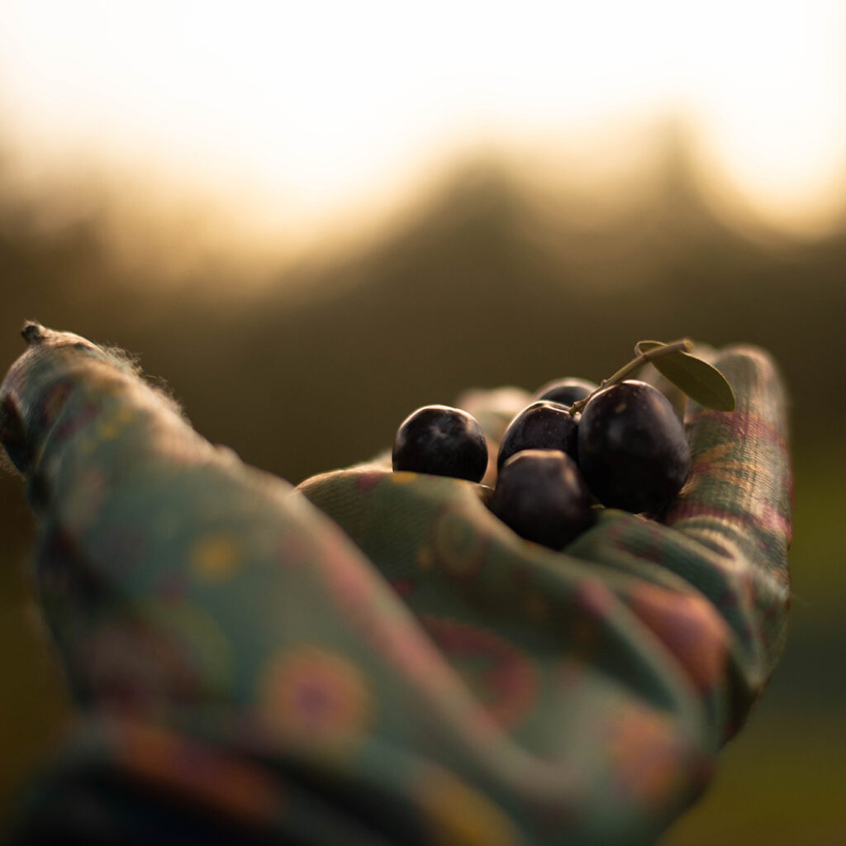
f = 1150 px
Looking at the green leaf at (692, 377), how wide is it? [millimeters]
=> 6
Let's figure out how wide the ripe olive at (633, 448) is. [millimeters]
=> 18
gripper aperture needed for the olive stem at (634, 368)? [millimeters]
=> 2
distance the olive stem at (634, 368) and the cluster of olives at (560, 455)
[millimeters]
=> 27
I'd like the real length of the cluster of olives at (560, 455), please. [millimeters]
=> 49
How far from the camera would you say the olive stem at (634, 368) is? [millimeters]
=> 203
